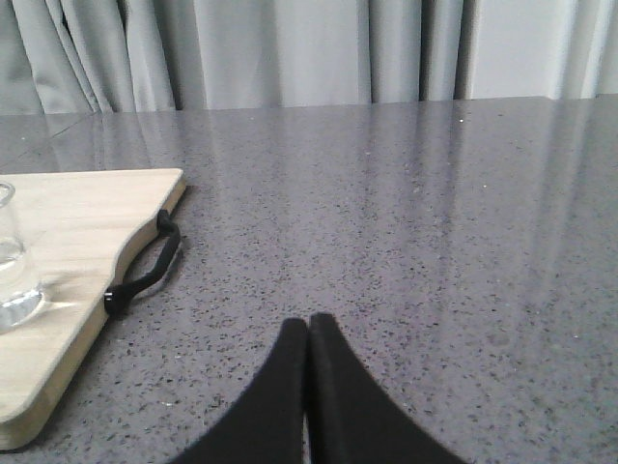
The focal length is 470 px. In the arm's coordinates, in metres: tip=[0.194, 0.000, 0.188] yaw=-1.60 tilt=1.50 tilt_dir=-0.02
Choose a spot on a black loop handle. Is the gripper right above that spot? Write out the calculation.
Black loop handle: pixel (119, 295)
Going straight down, the gripper lands: below the image
Error right in the image ≈ -0.110 m
Error up in the image ≈ 0.126 m
Image right, in the arm's axes = (cos(yaw), sin(yaw)) = (cos(-1.60), sin(-1.60)) = (-0.029, -1.000)
Image up, in the arm's axes = (-sin(yaw), cos(yaw)) = (1.000, -0.029)
Move = error right × image right + error up × image up = -0.110 × (-0.029, -1.000) + 0.126 × (1.000, -0.029) = (0.129, 0.106) m
New position = tip + move = (0.194, 0.000) + (0.129, 0.106) = (0.323, 0.106) m
Length of the move = √(0.129² + 0.106²) = 0.167 m
Lined up (within 0.02 m)? 0.167 ≥ 0.02, so no
